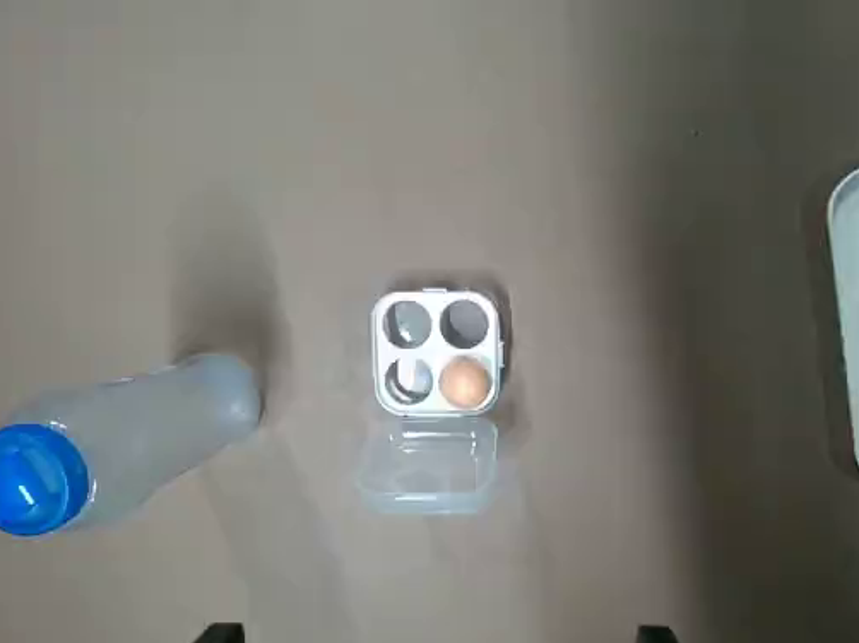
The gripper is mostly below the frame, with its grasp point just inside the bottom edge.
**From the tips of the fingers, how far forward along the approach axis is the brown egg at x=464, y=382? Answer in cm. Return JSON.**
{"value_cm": 38.8}

